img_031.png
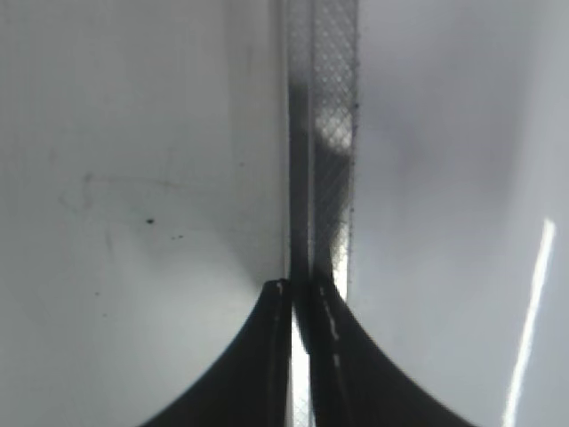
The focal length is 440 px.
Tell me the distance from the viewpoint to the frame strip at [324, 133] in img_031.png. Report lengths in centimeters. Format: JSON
{"estimate_cm": 9.7}
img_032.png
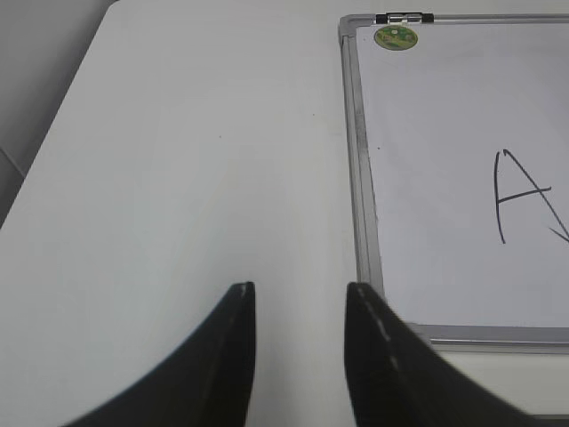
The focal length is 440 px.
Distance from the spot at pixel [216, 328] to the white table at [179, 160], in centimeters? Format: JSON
{"estimate_cm": 38.3}
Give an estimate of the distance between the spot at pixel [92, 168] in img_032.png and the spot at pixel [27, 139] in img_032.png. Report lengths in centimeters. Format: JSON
{"estimate_cm": 12.0}
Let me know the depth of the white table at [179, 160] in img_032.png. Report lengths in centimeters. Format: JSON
{"estimate_cm": 45.6}
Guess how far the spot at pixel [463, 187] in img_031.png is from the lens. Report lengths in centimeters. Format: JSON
{"estimate_cm": 10.4}
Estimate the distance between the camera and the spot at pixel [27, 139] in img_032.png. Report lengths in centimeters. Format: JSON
{"estimate_cm": 51.0}
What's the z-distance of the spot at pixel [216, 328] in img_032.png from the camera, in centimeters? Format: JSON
{"estimate_cm": 9.1}
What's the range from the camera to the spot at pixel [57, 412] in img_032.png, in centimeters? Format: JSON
{"estimate_cm": 31.1}
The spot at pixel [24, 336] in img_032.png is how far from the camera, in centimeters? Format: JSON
{"estimate_cm": 34.5}
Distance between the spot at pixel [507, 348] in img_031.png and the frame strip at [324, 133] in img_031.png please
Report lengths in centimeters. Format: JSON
{"estimate_cm": 8.0}
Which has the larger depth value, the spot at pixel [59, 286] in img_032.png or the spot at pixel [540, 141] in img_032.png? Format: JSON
{"estimate": "spot at pixel [540, 141] in img_032.png"}
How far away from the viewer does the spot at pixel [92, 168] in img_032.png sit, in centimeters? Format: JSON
{"estimate_cm": 45.4}
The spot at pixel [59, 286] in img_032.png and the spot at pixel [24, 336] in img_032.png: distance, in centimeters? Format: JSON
{"estimate_cm": 4.5}
